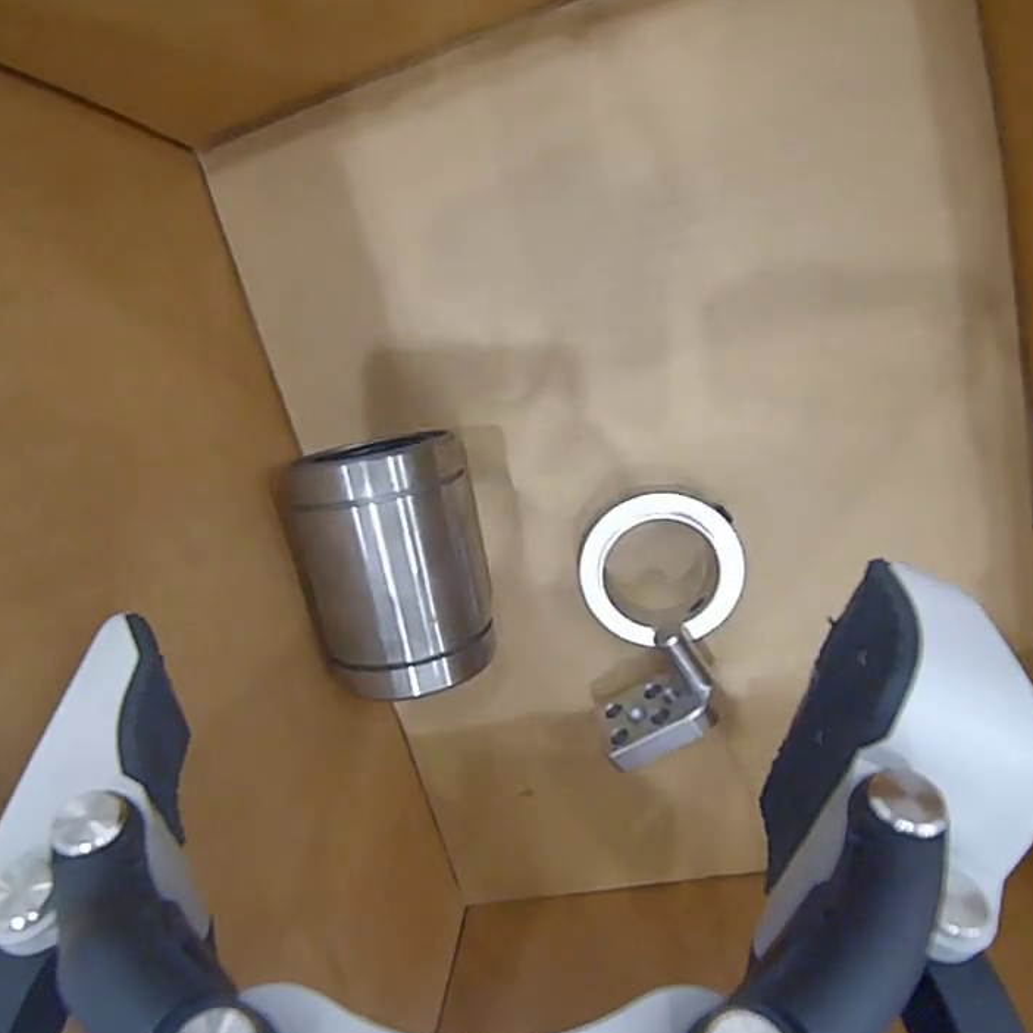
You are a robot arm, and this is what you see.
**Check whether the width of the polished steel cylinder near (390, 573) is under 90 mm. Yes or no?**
Yes

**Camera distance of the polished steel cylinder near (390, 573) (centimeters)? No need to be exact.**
Approximately 19 cm.

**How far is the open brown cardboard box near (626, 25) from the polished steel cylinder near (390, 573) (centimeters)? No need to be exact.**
Approximately 16 cm.

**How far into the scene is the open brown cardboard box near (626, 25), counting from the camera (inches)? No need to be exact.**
The camera is 7 in from the open brown cardboard box near (626, 25).

